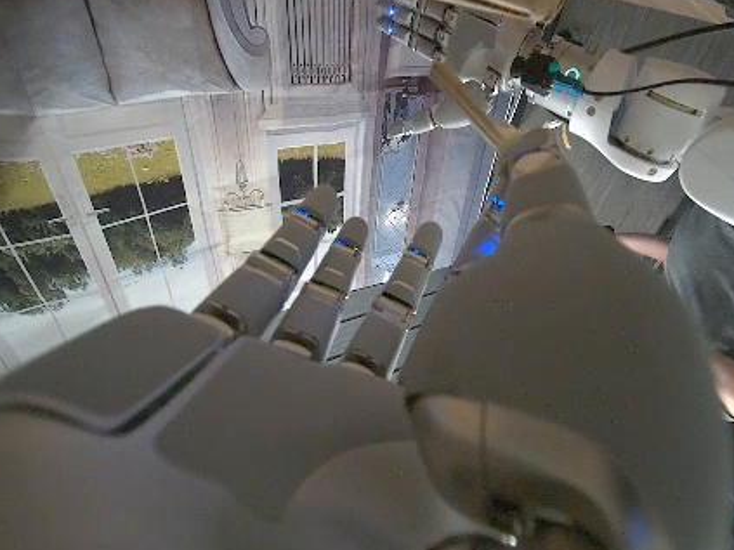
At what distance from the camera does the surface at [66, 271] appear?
Approximately 77.1 cm
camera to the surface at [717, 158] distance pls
Approximately 27.0 cm
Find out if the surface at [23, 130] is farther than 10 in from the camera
Yes
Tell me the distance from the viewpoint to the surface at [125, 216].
Approximately 77.3 cm
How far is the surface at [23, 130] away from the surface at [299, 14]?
Approximately 46.1 cm
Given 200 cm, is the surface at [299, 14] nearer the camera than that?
Yes
